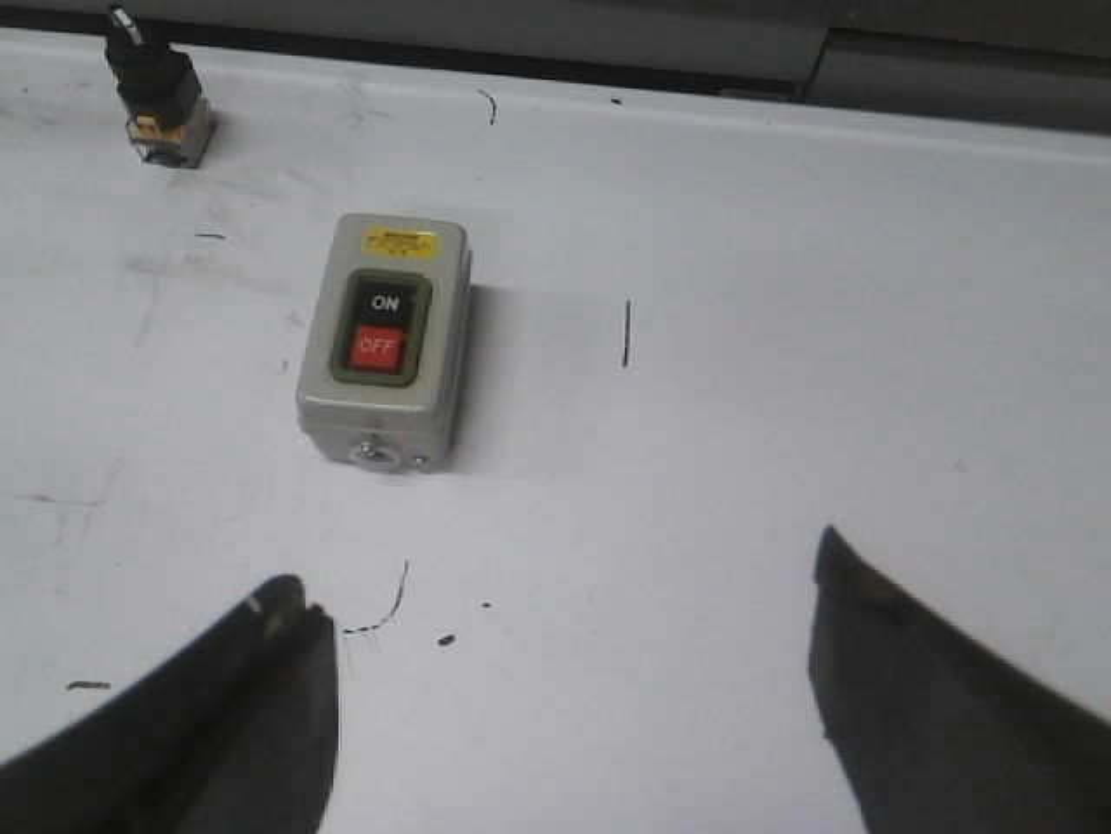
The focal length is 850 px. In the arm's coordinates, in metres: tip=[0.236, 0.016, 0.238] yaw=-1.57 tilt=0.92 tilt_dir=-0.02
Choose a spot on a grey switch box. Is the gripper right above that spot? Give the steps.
Grey switch box: at (384, 351)
Spot straight below the gripper: (558, 823)
Error right in the picture ≈ -0.065 m
Error up in the picture ≈ 0.155 m
Picture right, in the arm's axes = (cos(yaw), sin(yaw)) = (cos(-1.57), sin(-1.57)) = (0.001, -1.000)
Picture up, in the arm's axes = (-sin(yaw), cos(yaw)) = (1.000, 0.001)
Move = error right × picture right + error up × picture up = -0.065 × (0.001, -1.000) + 0.155 × (1.000, 0.001) = (0.155, 0.065) m
Goal = tip + move = (0.236, 0.016) + (0.155, 0.065) = (0.391, 0.081) m
Length of the move = √(0.155² + 0.065²) = 0.168 m
Lined up (within 0.02 m)? 0.168 ≥ 0.02, so no
